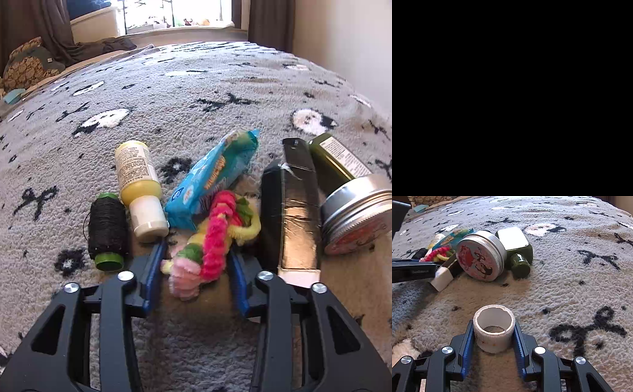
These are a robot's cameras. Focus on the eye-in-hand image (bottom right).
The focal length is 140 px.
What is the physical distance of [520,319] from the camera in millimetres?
133

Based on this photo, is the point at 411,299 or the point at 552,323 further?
the point at 411,299

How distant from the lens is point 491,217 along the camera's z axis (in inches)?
14.98

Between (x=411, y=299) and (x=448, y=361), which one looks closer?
(x=448, y=361)

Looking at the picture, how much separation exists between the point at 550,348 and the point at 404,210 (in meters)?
0.22

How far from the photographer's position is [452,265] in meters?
0.18

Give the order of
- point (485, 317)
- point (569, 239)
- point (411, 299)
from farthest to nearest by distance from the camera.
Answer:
point (569, 239)
point (411, 299)
point (485, 317)

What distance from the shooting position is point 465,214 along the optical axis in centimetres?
48.6

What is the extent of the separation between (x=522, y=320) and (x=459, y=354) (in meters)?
0.07

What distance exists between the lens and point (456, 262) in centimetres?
18.9

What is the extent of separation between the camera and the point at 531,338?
0.299ft

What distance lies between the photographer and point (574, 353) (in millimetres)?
102

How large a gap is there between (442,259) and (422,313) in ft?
0.33

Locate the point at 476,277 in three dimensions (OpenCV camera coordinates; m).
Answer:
(-0.050, -0.023, 0.187)

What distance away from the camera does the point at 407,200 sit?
1035 millimetres

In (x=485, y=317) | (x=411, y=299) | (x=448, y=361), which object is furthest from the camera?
(x=411, y=299)

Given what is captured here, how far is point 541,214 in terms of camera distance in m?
0.36

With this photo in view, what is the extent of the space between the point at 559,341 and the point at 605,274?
0.13 m

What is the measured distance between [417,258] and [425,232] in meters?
0.30

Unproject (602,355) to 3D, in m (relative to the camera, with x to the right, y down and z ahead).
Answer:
(0.082, 0.054, 0.095)

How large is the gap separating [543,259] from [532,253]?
24mm

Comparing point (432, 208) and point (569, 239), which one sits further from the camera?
point (432, 208)

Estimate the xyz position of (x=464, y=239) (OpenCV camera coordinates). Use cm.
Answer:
(-5.6, -6.5, 14.8)
